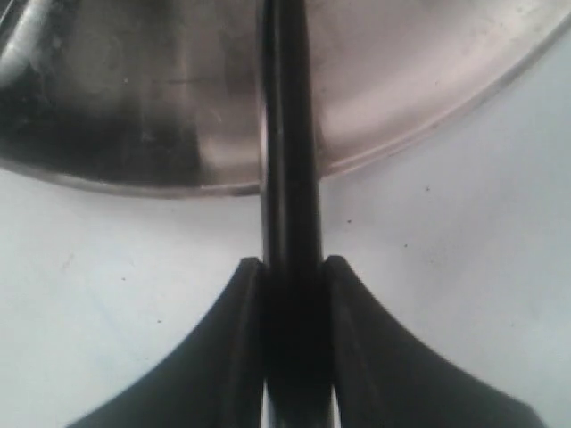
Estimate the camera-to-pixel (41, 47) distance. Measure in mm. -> approx. 127mm
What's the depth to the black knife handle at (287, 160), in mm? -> approx. 114mm
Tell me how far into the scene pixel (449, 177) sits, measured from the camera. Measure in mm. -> approx. 140mm
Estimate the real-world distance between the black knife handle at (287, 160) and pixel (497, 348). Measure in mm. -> approx. 100mm
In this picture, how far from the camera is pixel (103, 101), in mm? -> approx. 130mm
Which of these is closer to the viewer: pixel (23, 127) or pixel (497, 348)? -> pixel (23, 127)
